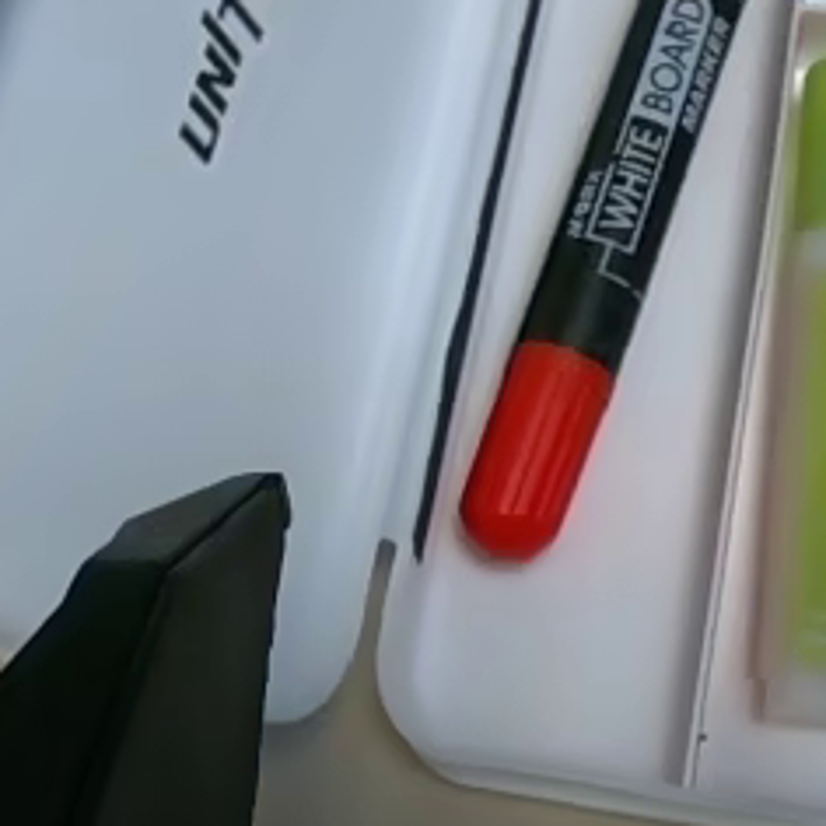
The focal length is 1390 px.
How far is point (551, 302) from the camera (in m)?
0.21
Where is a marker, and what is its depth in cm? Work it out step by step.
Position in the image: (586, 302)
Edges: (569, 208), (661, 240)
Size in the image = sqrt((661 - 569)**2 + (240 - 208)**2) = 97 px
Real size ~ 1.6 cm
Depth = focal length * real size / size in the image = 1390 * 1.6 / 97 = 22.9 cm
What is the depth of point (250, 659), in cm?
11.1
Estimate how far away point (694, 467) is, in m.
0.22
